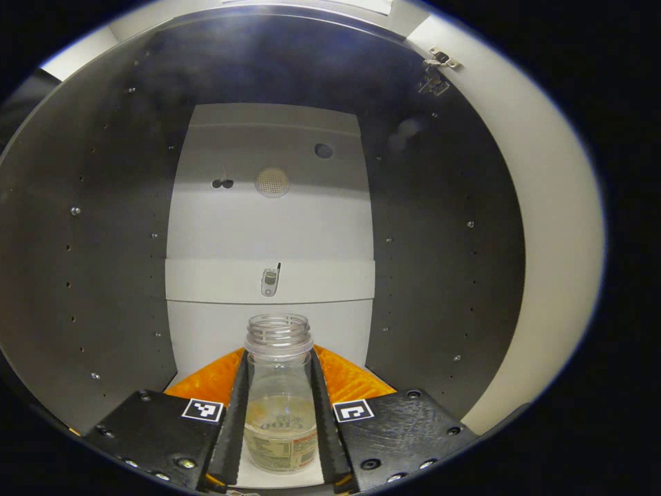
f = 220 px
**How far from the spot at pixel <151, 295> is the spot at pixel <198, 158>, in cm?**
26.4 centimetres

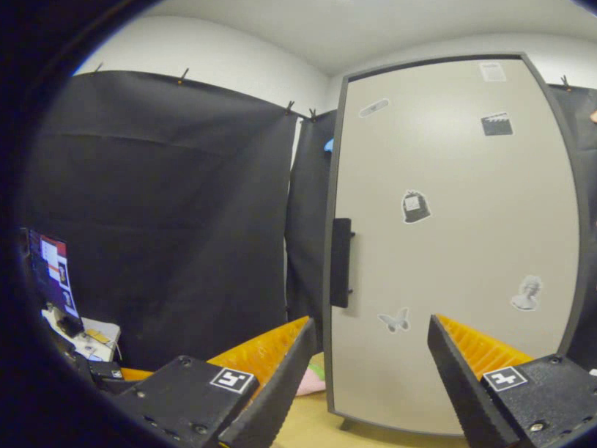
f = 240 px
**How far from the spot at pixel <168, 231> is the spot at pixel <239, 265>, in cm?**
43.8 centimetres

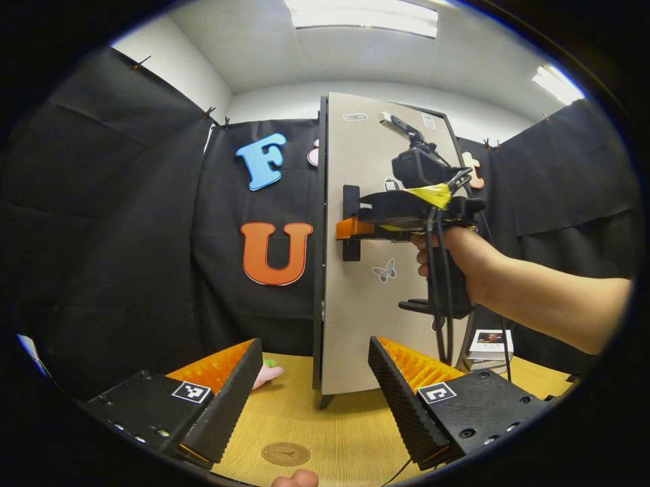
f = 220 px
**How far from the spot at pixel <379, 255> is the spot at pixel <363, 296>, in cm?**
9.5 centimetres

